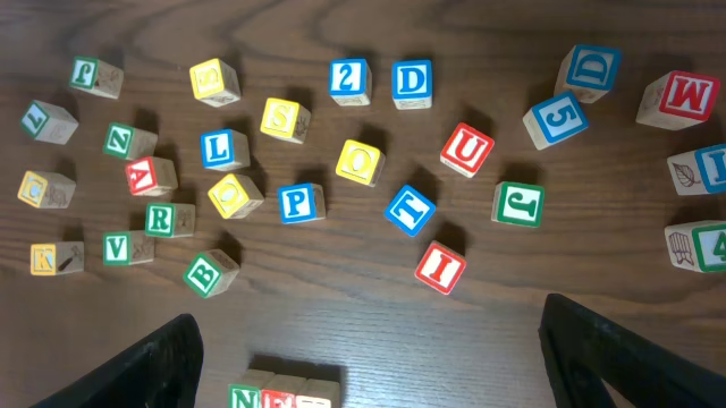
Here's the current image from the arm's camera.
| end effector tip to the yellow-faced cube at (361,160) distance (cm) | 20.8 |
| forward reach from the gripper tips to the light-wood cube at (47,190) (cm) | 25.8 |
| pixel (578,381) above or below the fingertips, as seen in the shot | below |
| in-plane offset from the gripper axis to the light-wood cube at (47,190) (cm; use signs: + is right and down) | (-31.0, 6.8) |
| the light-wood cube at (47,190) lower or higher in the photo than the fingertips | higher |
